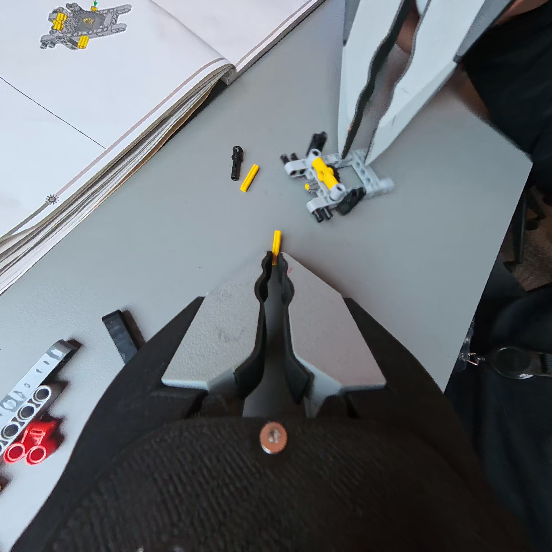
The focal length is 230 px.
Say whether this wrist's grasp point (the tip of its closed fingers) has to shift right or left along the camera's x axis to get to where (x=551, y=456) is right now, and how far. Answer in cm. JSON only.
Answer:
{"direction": "right", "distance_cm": 19.1}

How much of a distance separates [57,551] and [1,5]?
279 millimetres

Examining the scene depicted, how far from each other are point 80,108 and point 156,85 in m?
0.05

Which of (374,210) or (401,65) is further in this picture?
(401,65)

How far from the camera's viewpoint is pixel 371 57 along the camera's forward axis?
14.3 cm

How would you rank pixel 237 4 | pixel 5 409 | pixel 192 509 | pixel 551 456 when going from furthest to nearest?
pixel 237 4, pixel 551 456, pixel 5 409, pixel 192 509

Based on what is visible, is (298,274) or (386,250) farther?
(386,250)

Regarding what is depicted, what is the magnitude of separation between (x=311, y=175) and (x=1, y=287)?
19.1 cm

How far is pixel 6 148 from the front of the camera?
13.0 cm

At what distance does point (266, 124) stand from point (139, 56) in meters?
0.10

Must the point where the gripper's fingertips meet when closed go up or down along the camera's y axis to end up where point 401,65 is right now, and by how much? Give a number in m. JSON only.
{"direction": "up", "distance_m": 0.207}

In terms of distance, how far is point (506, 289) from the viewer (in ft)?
1.06

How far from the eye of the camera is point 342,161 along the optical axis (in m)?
0.18

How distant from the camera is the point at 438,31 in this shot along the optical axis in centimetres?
12.5

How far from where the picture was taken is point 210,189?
0.16 meters

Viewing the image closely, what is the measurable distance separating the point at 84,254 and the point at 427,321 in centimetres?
23.1

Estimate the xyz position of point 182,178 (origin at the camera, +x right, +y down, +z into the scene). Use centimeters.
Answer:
(-6.3, -6.6, 15.6)

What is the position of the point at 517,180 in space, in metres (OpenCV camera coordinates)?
(0.255, -0.100, 0.244)

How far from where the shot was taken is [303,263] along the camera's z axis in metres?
0.16

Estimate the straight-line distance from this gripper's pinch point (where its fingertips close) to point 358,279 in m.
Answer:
0.07

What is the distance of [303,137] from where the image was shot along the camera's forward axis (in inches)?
7.45

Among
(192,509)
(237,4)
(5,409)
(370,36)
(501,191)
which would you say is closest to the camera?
(192,509)

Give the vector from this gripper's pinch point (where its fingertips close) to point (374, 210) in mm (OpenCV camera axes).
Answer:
(80, -38, 36)

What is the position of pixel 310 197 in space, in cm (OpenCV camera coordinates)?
(2.7, -6.0, 17.7)

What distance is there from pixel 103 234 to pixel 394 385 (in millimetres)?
161

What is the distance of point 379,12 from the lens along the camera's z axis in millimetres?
135

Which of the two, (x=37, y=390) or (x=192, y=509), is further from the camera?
(x=37, y=390)
